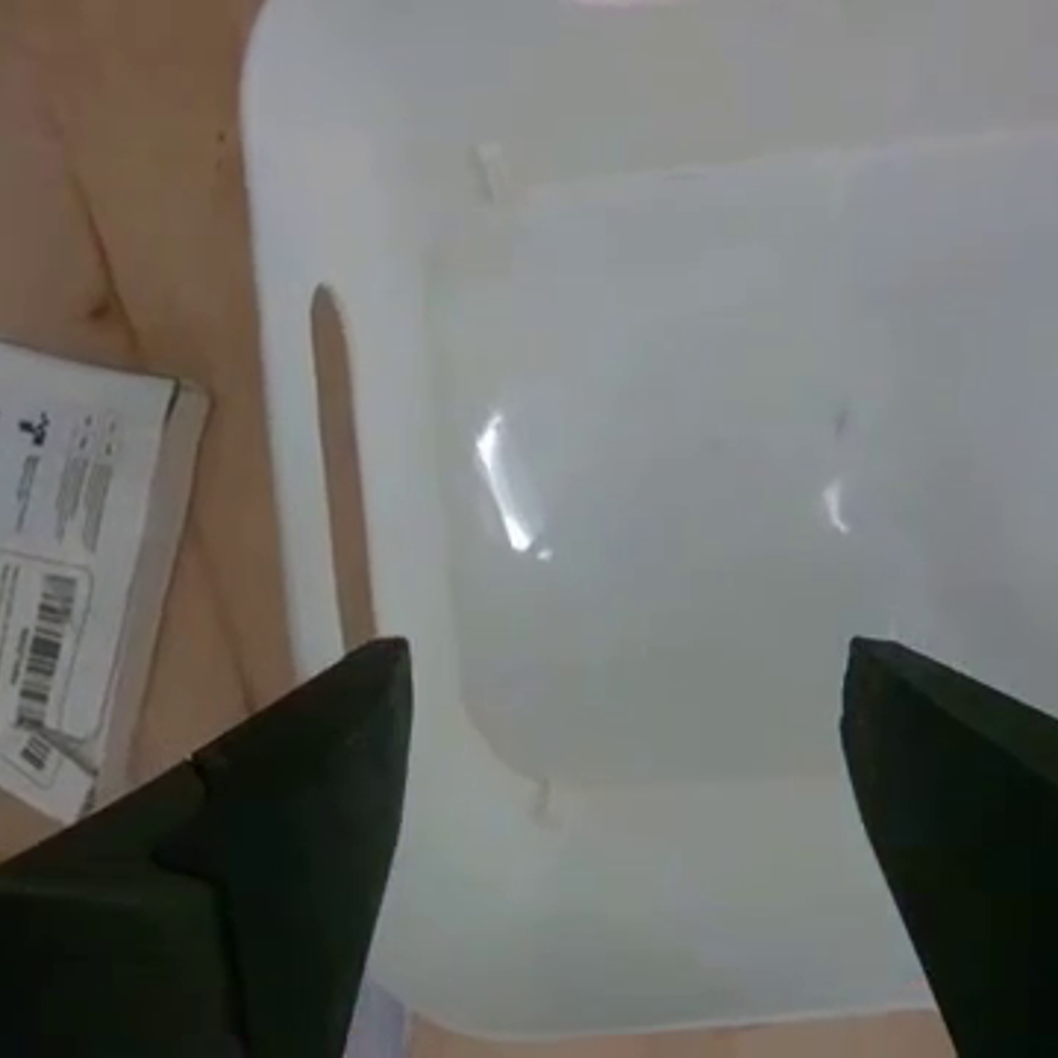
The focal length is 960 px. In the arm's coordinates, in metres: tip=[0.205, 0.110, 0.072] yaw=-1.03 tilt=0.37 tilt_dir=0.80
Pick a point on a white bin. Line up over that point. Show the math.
White bin: pixel (853, 442)
Where the gripper would land: (651, 623)
Offset right in the image ≈ 0.040 m
Offset up in the image ≈ 0.036 m
Image right, in the arm's axes = (cos(yaw), sin(yaw)) = (cos(-1.03), sin(-1.03)) = (0.515, -0.857)
Image up, in the arm's axes = (-sin(yaw), cos(yaw)) = (0.857, 0.515)
Move = offset right × image right + offset up × image up = 0.040 × (0.515, -0.857) + 0.036 × (0.857, 0.515) = (0.051, -0.016) m
Goal = tip + move = (0.205, 0.110) + (0.051, -0.016) = (0.256, 0.094) m
Distance to move = √(0.051² + (-0.016)²) = 0.053 m
Lined up to begin with (within 0.02 m)? 0.053 ≥ 0.02, so no
